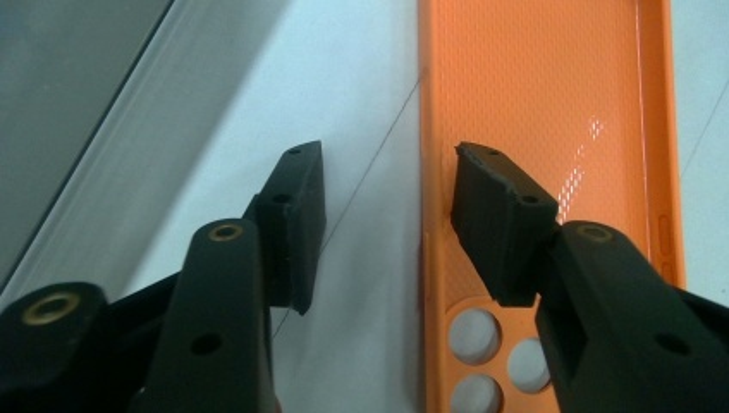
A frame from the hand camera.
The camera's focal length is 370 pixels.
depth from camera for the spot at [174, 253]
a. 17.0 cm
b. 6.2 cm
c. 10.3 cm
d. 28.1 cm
c. 10.3 cm
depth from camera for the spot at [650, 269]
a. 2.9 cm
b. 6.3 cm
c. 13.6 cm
b. 6.3 cm
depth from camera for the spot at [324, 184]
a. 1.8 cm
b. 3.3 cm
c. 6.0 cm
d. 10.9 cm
d. 10.9 cm
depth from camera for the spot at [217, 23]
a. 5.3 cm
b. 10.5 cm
b. 10.5 cm
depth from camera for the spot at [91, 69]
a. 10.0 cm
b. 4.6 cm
a. 10.0 cm
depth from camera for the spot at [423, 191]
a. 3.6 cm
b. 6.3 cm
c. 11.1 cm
c. 11.1 cm
